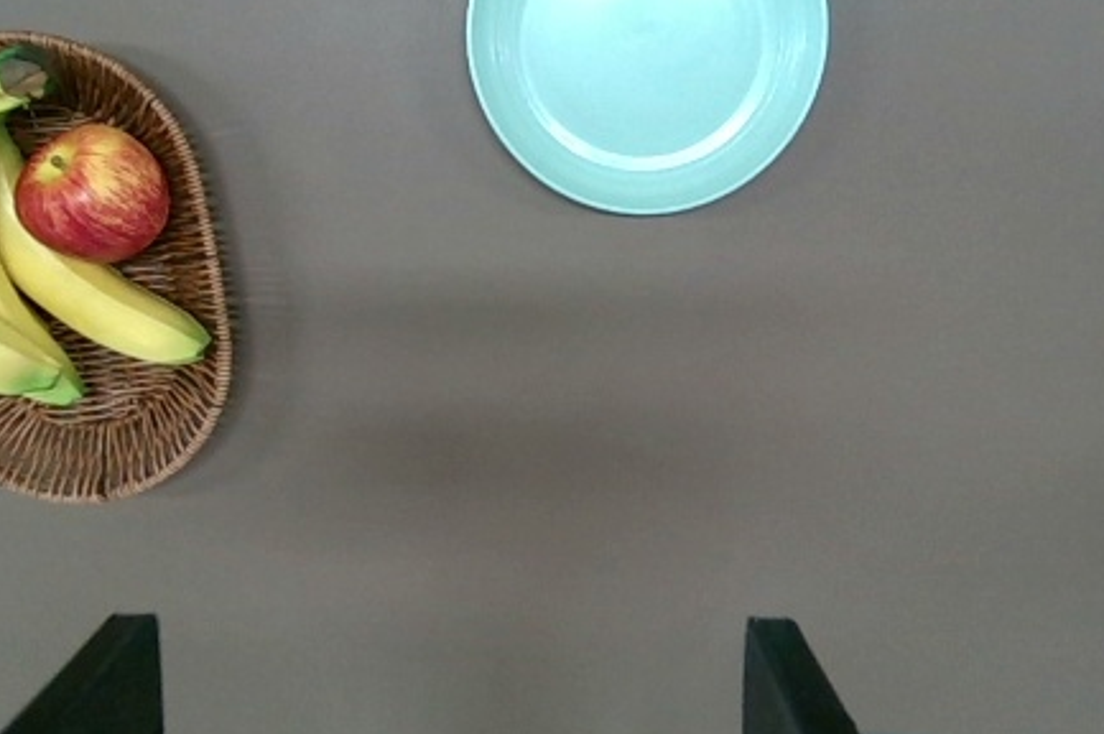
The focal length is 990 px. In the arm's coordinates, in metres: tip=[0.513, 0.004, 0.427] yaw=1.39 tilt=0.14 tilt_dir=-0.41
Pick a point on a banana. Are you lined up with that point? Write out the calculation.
Banana: at (116, 312)
Spot straight below the gripper: (524, 205)
Error right in the image: about -0.228 m
Error up in the image: about -0.048 m
Image right, in the arm's axes = (cos(yaw), sin(yaw)) = (cos(1.39), sin(1.39)) = (0.180, 0.984)
Image up, in the arm's axes = (-sin(yaw), cos(yaw)) = (-0.984, 0.180)
Move = error right * image right + error up * image up = -0.228 * (0.180, 0.984) + (-0.048) * (-0.984, 0.180) = (0.006, -0.233) m
Target = tip + move = (0.513, 0.004) + (0.006, -0.233) = (0.519, -0.229) m
Distance to move = sqrt(0.006^2 + (-0.233)^2) = 0.233 m
Lined up (within 0.02 m)? 0.233 >= 0.02, so no
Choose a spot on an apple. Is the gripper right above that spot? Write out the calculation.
Apple: at (93, 189)
Spot straight below the gripper: (524, 205)
Error right in the image: about -0.222 m
Error up in the image: about 0.024 m
Image right, in the arm's axes = (cos(yaw), sin(yaw)) = (cos(1.39), sin(1.39)) = (0.180, 0.984)
Image up, in the arm's axes = (-sin(yaw), cos(yaw)) = (-0.984, 0.180)
Move = error right * image right + error up * image up = -0.222 * (0.180, 0.984) + 0.024 * (-0.984, 0.180) = (-0.064, -0.214) m
Target = tip + move = (0.513, 0.004) + (-0.064, -0.214) = (0.449, -0.210) m
Distance to move = sqrt((-0.064)^2 + (-0.214)^2) = 0.223 m
Lined up (within 0.02 m)? 0.223 >= 0.02, so no
